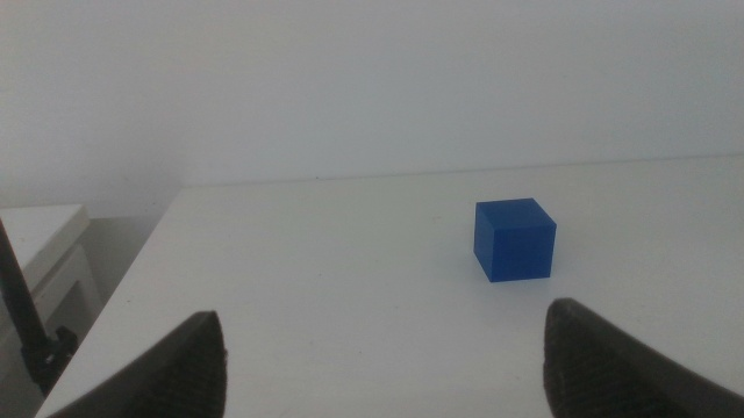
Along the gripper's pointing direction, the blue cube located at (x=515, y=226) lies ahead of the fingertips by 28.8 cm.
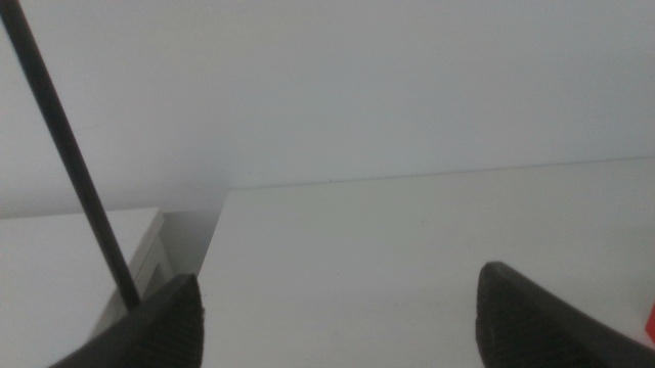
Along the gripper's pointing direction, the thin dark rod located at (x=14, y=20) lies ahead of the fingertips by 26.6 cm.
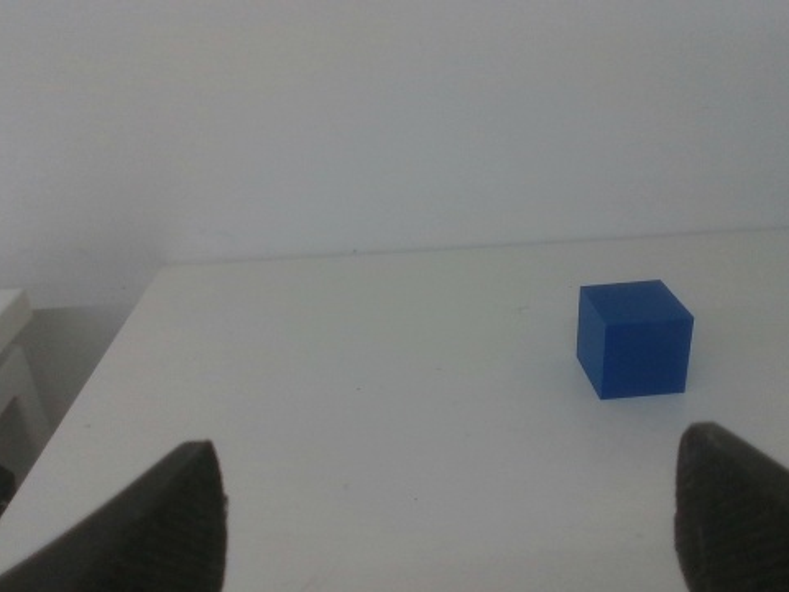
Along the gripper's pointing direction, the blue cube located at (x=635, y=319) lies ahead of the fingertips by 29.0 cm.
